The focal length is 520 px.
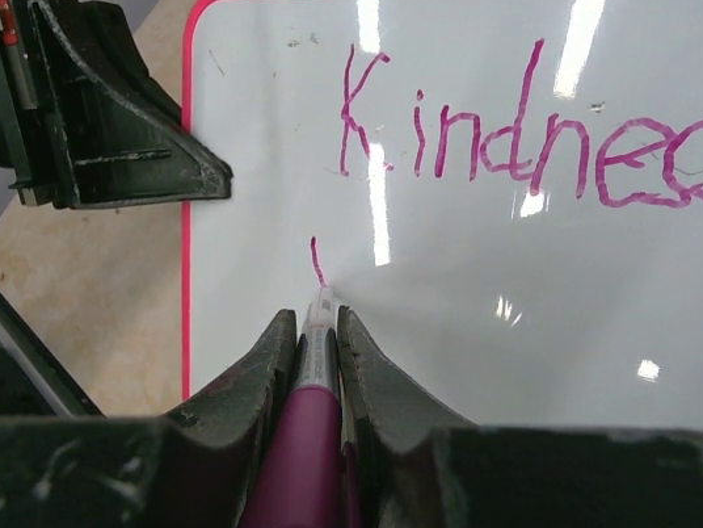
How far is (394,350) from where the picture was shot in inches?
8.40

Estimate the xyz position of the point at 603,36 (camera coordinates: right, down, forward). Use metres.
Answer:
(0.075, -0.068, 0.152)

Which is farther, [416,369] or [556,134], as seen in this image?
[416,369]

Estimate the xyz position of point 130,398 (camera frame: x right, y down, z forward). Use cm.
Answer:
(-17.8, 10.8, 40.8)

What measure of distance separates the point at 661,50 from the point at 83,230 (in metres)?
0.515

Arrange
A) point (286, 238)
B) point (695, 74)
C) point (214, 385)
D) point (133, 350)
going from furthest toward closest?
point (133, 350), point (286, 238), point (695, 74), point (214, 385)

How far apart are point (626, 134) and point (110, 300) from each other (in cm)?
43.4

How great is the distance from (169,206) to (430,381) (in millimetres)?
347

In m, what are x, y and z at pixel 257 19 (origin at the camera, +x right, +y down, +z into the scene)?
(-0.041, -0.106, 0.219)

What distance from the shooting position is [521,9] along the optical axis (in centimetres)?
16.3

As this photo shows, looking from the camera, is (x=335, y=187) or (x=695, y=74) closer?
(x=695, y=74)

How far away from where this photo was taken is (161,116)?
24.6cm

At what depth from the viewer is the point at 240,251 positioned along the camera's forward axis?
25.2 centimetres

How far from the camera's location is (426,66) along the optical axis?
0.183 m

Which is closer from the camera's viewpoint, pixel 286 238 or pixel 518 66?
pixel 518 66

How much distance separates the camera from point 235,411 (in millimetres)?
80

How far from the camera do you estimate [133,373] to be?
417 mm

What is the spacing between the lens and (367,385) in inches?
3.66

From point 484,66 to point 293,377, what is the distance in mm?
126

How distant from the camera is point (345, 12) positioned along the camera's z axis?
0.196 meters

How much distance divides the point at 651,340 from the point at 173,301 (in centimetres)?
36.0

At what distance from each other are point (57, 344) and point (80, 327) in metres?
0.030

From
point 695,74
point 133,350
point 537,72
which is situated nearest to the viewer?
point 695,74
